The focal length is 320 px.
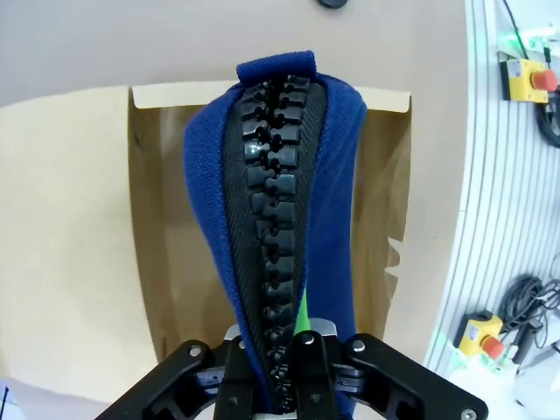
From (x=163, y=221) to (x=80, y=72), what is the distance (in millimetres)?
160

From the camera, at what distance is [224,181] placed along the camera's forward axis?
0.093 meters

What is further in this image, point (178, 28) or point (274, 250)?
point (178, 28)

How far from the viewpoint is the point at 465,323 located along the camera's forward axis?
550 mm

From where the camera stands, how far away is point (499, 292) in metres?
0.547

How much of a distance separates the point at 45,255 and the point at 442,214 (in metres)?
0.375

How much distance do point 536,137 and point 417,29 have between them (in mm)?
433

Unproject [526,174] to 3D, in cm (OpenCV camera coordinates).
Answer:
(48.6, -7.9, 49.2)

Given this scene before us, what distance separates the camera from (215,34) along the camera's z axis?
0.784ft

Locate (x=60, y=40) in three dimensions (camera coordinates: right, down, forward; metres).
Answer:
(-0.204, -0.161, 0.212)

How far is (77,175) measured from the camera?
17.3 centimetres

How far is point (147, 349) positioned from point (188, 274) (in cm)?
9.2

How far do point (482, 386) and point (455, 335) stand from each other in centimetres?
13.7

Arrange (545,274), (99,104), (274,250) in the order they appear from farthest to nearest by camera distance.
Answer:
(545,274), (99,104), (274,250)

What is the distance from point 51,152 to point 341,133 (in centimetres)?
18.2

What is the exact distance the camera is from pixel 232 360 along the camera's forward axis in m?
0.095

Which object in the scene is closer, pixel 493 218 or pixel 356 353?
pixel 356 353

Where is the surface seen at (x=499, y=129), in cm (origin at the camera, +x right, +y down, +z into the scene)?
(39.1, -15.1, 45.9)

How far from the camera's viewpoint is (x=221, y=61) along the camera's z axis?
24.6 centimetres

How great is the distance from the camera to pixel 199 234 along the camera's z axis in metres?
0.281

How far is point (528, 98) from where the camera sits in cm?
39.4

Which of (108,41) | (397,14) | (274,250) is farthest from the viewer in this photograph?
(397,14)

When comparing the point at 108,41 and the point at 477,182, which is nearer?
the point at 108,41
